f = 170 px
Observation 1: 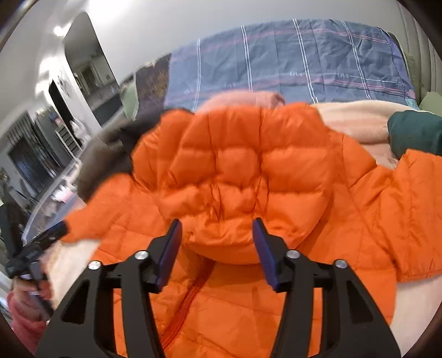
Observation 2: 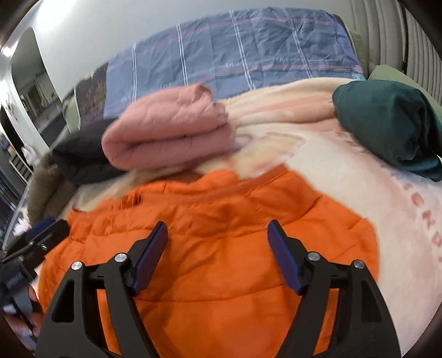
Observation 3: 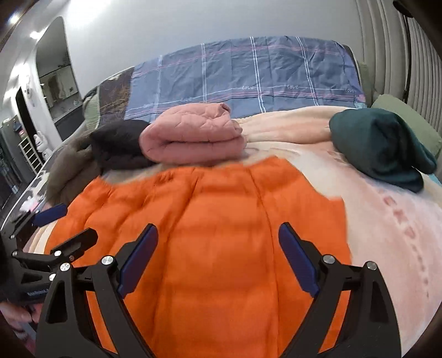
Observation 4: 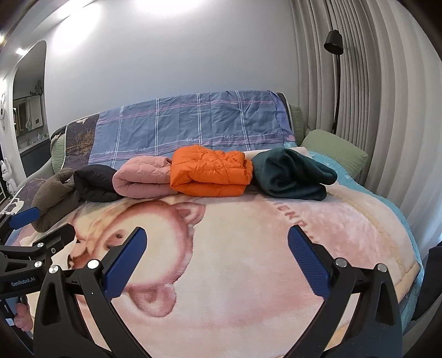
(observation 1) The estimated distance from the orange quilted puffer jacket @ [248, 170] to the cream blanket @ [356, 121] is 433 mm.
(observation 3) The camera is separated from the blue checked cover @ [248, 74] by 814 mm.
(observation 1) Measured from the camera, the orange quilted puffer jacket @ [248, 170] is 184 mm away.
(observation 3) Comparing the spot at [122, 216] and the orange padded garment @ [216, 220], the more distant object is the spot at [122, 216].
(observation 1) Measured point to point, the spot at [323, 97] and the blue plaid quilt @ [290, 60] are 267 mm apart.
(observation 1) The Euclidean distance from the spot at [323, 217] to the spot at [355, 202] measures 53 mm.
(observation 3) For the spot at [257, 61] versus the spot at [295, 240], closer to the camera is the spot at [295, 240].
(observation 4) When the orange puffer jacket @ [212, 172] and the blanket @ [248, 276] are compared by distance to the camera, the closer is the blanket.
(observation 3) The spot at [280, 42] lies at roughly 724 mm from the camera.
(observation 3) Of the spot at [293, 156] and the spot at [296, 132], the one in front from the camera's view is the spot at [293, 156].
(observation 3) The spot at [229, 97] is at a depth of 842 mm.
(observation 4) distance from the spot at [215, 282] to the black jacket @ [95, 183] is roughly 482 mm
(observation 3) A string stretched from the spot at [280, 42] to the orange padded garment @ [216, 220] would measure 1098 mm.
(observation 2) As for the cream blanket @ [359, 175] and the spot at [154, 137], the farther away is the spot at [154, 137].
